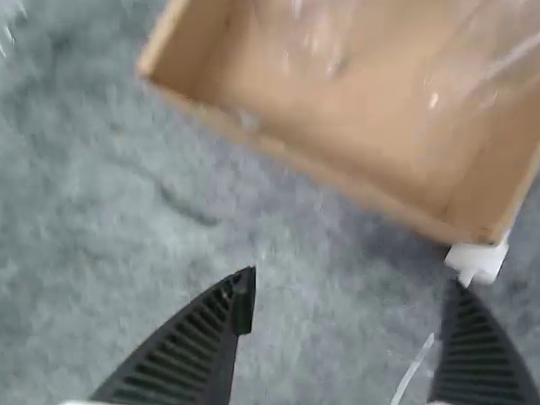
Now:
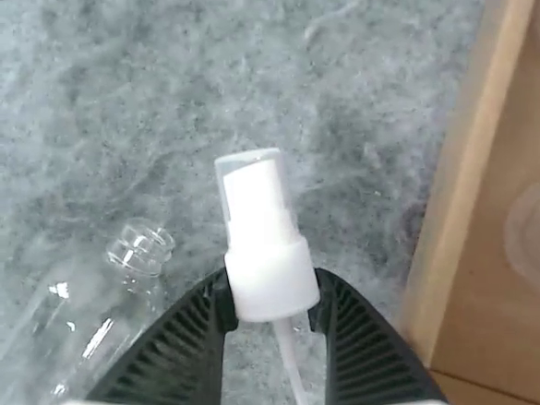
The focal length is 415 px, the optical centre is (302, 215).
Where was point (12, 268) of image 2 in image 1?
out of view
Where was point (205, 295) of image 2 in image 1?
on the gripper
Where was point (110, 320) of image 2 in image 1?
out of view
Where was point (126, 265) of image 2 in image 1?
out of view
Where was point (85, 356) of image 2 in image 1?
out of view
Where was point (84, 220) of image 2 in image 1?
out of view
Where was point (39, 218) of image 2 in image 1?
out of view
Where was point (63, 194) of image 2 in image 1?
out of view
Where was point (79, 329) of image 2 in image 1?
out of view
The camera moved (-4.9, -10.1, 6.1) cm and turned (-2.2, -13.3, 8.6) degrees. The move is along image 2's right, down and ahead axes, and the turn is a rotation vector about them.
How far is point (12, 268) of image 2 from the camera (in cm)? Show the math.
Same point in image 1: out of view, so can't triangulate
Depth ≈ 18.0 cm
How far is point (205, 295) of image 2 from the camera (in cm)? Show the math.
Same point in image 1: it moves with the camera, so can't triangulate
Depth ≈ 11.2 cm
